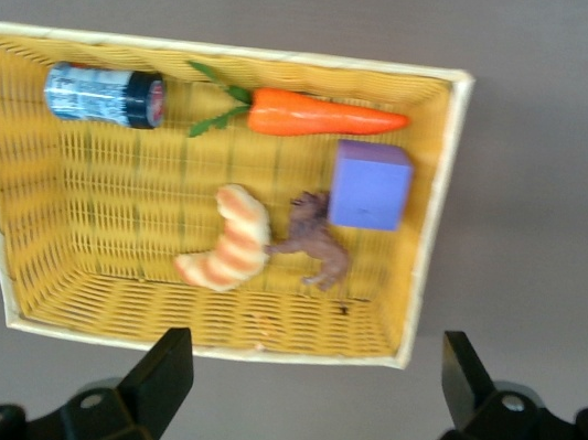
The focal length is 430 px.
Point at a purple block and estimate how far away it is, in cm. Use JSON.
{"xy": [373, 174], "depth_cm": 36.1}
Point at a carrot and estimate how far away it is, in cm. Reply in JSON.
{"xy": [279, 111], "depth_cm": 36.4}
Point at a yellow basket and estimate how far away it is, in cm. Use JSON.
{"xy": [100, 202], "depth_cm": 42.3}
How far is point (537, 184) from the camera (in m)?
0.44
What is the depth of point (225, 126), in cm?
40.0
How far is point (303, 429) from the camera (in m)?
0.54
